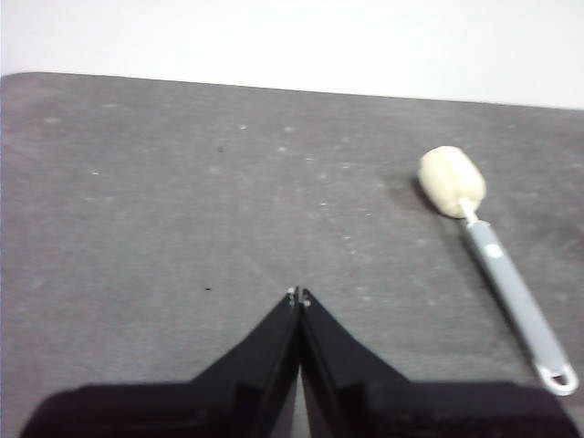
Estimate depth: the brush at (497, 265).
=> 13.1 inches from the camera.
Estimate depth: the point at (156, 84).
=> 26.5 inches from the camera.
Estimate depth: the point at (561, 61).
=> 29.3 inches from the camera.
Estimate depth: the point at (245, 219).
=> 15.0 inches from the camera.
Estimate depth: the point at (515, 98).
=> 30.6 inches from the camera.
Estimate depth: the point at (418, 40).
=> 27.5 inches from the camera.
